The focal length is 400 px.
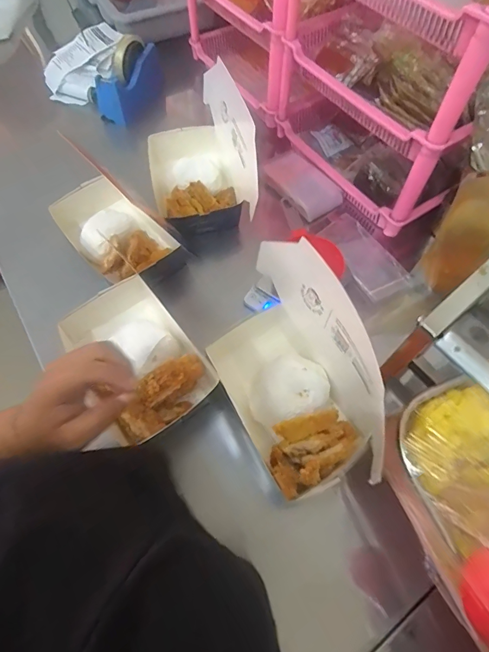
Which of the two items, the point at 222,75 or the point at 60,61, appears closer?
the point at 222,75

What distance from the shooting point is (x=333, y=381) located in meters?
0.49

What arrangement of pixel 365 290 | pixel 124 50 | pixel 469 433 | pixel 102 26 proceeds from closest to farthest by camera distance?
1. pixel 469 433
2. pixel 365 290
3. pixel 124 50
4. pixel 102 26

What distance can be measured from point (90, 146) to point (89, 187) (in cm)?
27.1

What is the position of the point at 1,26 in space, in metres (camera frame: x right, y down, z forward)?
(-0.597, -0.738, 0.888)

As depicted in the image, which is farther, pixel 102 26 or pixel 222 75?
pixel 102 26

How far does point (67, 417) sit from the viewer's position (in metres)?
0.32

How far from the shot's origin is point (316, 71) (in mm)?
547

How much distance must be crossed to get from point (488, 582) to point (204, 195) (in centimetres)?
53.3

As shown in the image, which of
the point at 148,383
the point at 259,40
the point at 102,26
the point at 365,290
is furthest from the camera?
the point at 102,26

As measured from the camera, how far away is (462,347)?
298 millimetres

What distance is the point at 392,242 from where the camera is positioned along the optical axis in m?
0.67

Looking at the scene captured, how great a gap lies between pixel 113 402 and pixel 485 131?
48.4 centimetres

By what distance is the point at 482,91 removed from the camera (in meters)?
0.40

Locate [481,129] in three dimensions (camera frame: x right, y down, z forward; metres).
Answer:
(0.270, -0.226, 0.434)

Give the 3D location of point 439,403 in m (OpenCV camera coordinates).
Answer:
(0.182, 0.068, 0.391)

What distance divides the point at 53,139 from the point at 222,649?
1388mm

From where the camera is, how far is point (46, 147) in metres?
1.28

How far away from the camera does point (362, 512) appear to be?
1.765 feet

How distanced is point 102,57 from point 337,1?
0.47 meters

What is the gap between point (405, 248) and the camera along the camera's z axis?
26.37 inches

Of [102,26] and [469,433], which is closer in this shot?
[469,433]

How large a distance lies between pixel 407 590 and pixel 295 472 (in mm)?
191
